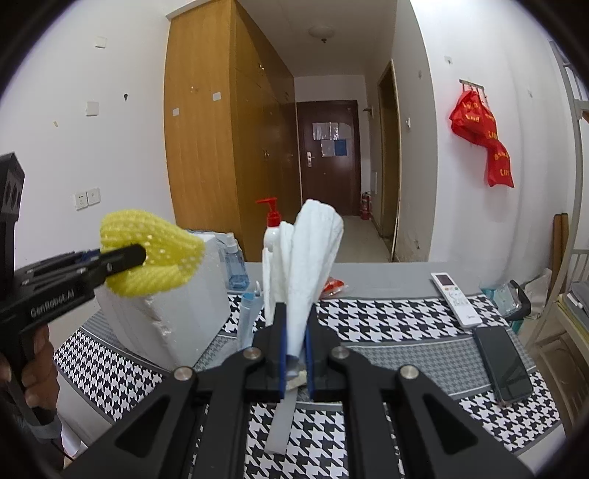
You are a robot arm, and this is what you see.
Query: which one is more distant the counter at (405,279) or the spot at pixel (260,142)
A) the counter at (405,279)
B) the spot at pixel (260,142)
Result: B
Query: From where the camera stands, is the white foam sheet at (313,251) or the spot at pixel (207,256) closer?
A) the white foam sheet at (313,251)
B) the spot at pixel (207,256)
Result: A
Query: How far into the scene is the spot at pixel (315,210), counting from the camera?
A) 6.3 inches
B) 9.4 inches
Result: A
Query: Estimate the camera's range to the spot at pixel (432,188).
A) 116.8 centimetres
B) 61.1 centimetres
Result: A
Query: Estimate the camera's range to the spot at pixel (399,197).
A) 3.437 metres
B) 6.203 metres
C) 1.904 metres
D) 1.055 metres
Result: C
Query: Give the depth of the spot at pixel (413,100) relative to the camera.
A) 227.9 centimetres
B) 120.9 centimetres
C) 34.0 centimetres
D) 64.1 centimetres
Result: B
